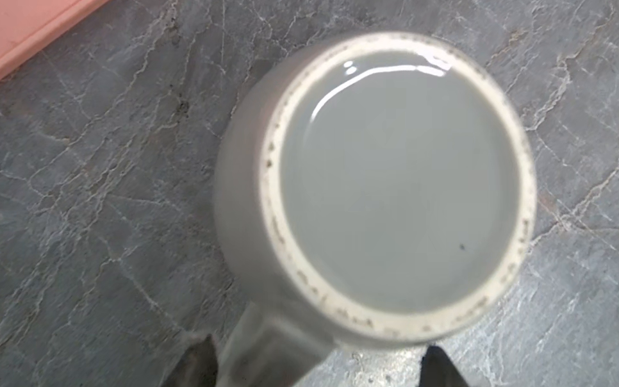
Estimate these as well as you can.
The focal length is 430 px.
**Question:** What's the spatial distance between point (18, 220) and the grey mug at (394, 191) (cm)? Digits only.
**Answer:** 15.1

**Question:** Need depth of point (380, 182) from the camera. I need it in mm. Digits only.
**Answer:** 79

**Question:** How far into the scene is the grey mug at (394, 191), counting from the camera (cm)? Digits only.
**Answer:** 7.9

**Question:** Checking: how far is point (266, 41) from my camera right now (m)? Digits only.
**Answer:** 0.178

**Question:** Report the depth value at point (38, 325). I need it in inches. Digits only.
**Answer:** 6.5

